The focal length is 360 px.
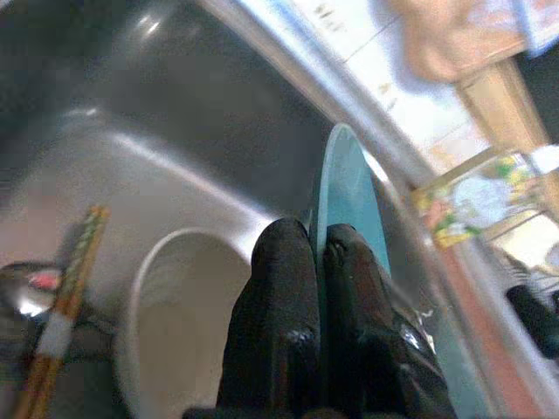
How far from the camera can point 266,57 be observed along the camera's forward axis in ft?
0.966

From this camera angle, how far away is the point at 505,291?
17.74 inches

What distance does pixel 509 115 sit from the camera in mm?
478

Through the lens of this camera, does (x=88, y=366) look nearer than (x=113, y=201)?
Yes

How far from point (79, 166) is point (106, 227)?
0.051m

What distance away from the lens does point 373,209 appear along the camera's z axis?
218mm

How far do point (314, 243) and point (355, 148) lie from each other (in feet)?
0.387

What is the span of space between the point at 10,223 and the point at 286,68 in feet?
0.781

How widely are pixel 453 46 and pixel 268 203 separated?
0.264 meters

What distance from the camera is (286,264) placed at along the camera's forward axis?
7.0 cm

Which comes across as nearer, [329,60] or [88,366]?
[88,366]

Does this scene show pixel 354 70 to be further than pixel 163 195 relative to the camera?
Yes

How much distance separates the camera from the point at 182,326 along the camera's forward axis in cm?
29.9

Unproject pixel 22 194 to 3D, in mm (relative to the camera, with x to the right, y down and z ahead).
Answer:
(-177, -10, 239)

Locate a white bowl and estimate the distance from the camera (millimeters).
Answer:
[175,324], 295 millimeters

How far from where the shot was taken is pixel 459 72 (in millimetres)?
400

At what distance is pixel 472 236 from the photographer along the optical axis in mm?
427

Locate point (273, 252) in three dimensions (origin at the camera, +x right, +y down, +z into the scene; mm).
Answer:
(-2, 9, 74)
